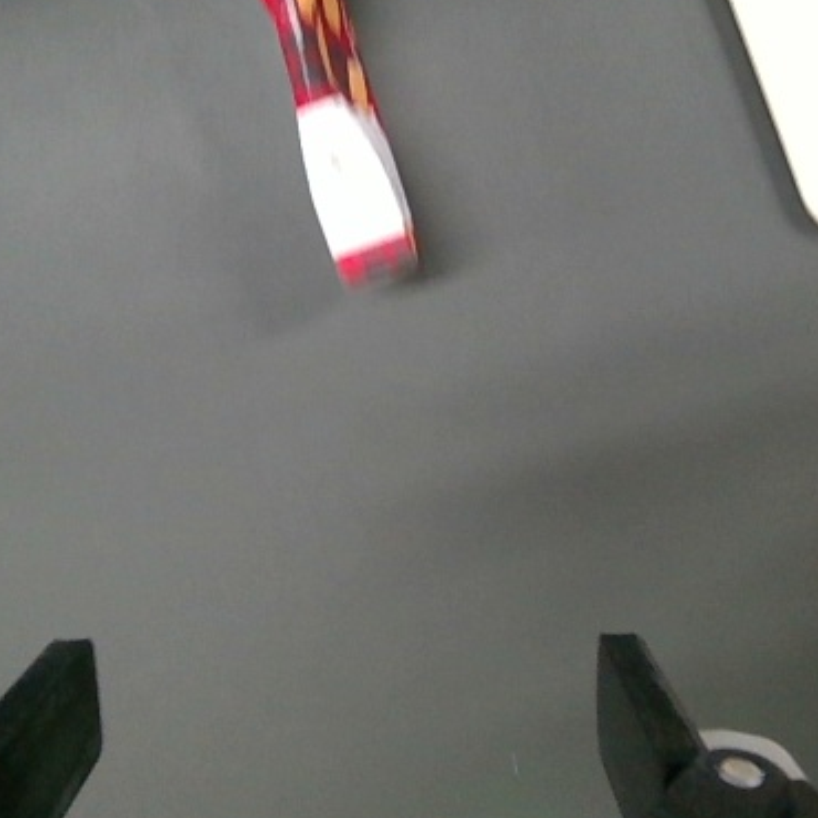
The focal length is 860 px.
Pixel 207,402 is 0 millimeters above the table.
